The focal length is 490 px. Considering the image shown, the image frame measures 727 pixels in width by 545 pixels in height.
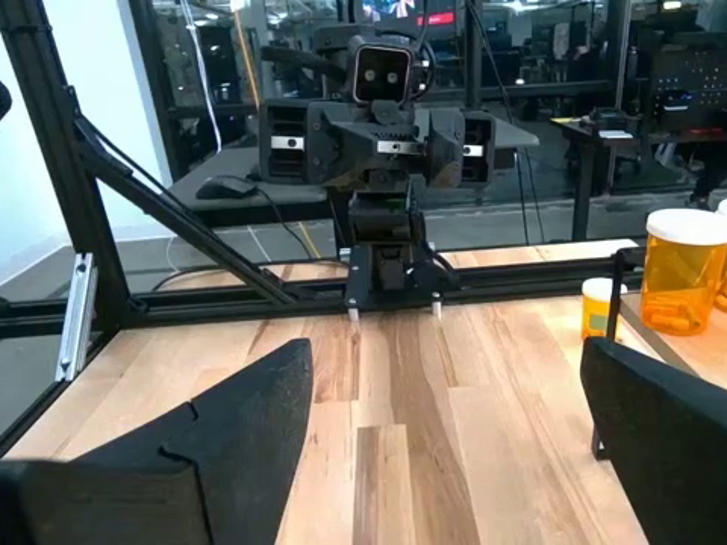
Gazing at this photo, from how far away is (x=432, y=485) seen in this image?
0.373 m

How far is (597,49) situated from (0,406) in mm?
3595

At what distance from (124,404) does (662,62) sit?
2161 mm

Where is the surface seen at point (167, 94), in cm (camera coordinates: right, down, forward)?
(-132.9, -121.6, 346.0)

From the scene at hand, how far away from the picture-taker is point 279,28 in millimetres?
3243

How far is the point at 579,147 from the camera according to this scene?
2377 millimetres

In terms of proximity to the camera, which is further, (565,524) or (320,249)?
(320,249)

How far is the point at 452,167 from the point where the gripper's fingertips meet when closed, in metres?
0.277

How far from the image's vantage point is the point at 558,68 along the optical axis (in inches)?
125.01

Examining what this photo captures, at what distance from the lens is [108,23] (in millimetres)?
3088

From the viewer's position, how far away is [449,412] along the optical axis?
44.4 cm

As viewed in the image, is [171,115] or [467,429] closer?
[467,429]

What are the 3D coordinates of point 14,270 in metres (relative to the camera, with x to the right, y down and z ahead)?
(-1.810, -0.012, 2.707)

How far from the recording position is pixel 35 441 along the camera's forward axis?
0.470 metres

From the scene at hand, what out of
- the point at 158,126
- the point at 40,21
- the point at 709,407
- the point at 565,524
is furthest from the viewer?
the point at 158,126

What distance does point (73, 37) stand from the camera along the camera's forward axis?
9.582ft

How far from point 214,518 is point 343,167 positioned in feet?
1.125

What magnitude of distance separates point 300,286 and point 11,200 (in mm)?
2670

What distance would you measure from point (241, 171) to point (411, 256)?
2.002ft

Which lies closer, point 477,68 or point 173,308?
point 173,308

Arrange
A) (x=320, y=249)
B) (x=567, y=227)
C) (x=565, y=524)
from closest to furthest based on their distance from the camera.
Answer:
(x=565, y=524) < (x=320, y=249) < (x=567, y=227)

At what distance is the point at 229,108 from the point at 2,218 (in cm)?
150.6

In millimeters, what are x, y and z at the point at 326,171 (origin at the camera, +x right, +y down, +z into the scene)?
(-29, -81, 400)

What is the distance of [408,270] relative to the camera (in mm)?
642

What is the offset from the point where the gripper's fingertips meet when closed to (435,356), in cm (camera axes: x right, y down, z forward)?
(5.9, 7.3, 42.1)

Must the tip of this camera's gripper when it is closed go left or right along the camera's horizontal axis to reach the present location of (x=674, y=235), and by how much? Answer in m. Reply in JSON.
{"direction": "right", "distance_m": 0.150}

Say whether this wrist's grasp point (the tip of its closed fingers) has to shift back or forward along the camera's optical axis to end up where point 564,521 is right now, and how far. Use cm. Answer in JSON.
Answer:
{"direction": "forward", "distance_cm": 22.2}
